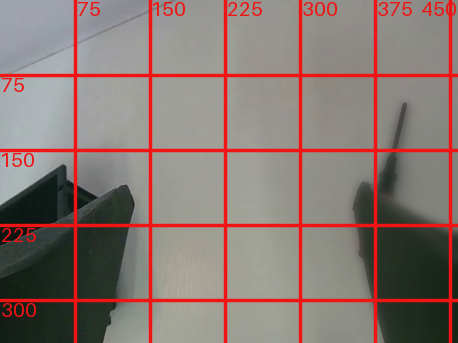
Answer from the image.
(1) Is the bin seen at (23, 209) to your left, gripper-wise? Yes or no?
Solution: Yes.
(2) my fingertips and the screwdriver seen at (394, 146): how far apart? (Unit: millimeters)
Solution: About 237 millimetres.
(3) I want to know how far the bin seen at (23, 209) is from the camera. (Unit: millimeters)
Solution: About 464 millimetres.
